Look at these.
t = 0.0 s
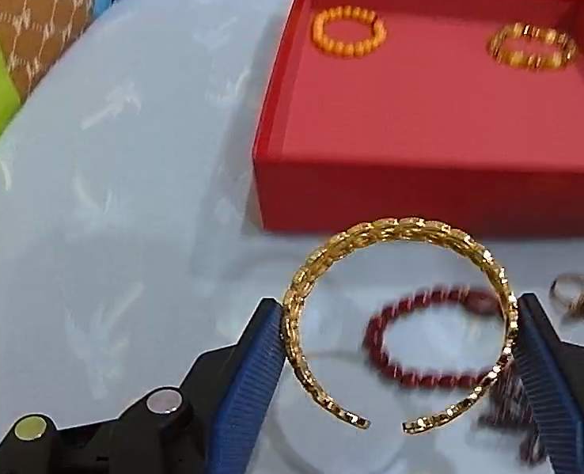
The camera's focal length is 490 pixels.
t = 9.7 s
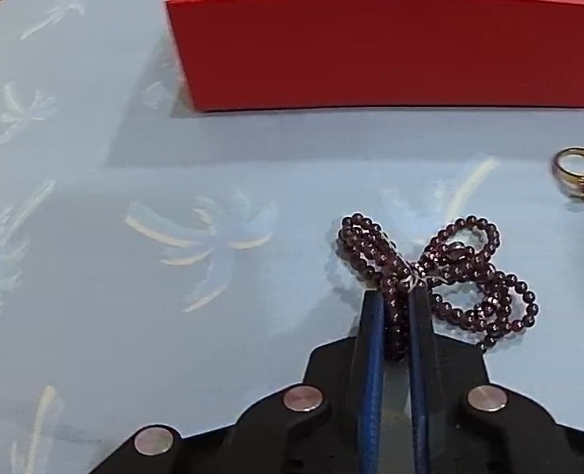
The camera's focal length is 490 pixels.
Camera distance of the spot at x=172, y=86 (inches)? around 7.8 inches
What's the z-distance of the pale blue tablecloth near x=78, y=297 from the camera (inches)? around 5.7 inches
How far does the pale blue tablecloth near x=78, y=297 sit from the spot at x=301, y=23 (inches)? around 4.4 inches
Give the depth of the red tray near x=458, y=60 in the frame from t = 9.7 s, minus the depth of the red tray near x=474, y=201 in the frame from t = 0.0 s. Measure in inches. -1.8 inches
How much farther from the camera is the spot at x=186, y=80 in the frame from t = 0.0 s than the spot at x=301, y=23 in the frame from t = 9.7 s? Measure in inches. 6.7 inches
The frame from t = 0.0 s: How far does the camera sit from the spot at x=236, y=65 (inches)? around 12.8 inches
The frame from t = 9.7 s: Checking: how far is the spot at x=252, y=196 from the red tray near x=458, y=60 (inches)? around 3.3 inches
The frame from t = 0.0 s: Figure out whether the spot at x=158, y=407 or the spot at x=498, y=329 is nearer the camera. the spot at x=158, y=407
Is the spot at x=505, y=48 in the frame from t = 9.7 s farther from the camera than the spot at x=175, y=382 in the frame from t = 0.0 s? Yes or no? no
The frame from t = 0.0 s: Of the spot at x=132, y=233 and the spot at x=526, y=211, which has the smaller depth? the spot at x=526, y=211
